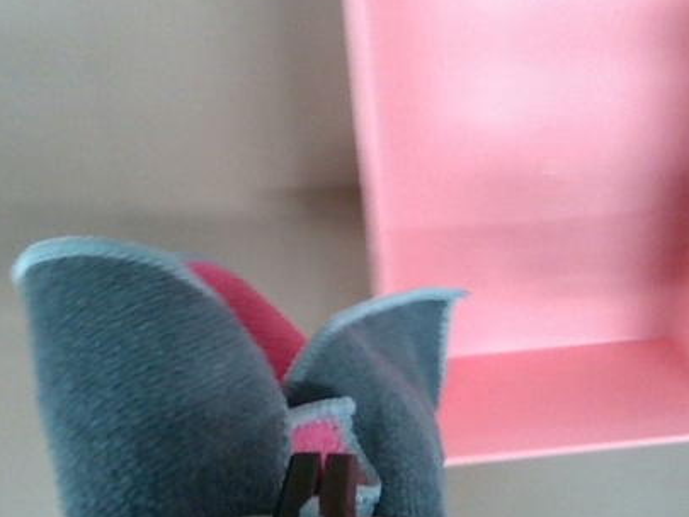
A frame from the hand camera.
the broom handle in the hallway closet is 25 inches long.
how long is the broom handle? the broom handle is 25 inches long.
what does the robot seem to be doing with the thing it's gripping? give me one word moving
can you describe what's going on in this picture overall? a dark gripper at the bottom is pinching a bunched-up blue-grey cloth with a bright pink side showing. to the right there's an open pink container with nothing visible in it, and the surface behind is a plain beige-grey. the picture is a bit blurry.
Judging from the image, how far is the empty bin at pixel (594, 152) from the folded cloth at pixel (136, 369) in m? 0.36
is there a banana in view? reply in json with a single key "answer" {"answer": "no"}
